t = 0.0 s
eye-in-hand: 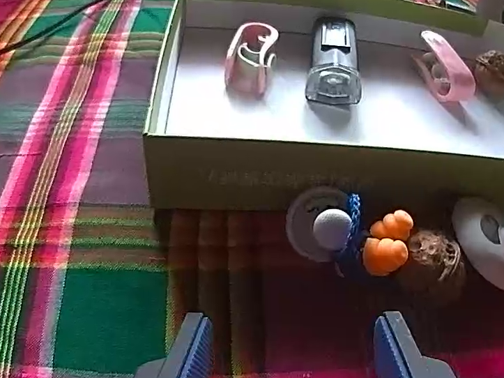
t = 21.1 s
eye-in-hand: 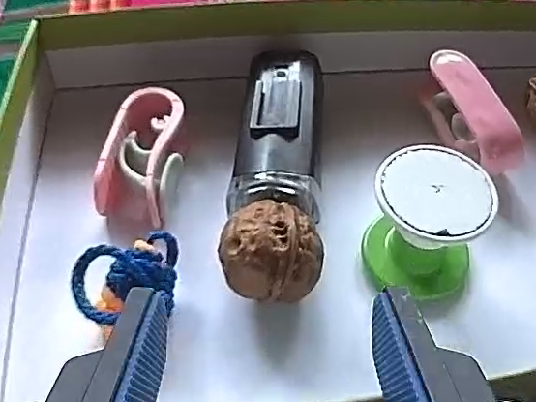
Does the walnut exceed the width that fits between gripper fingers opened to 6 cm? No.
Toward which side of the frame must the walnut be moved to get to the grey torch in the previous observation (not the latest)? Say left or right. Left.
